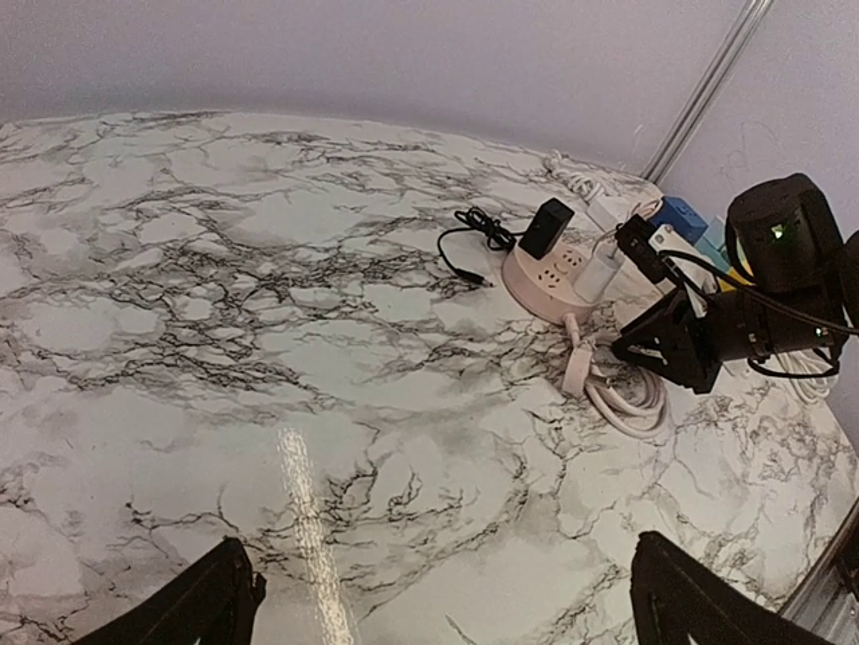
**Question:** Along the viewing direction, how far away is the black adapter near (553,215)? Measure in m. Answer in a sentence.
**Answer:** Looking through the camera, the black adapter near (553,215) is about 0.392 m away.

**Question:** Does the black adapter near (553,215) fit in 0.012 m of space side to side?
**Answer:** No.

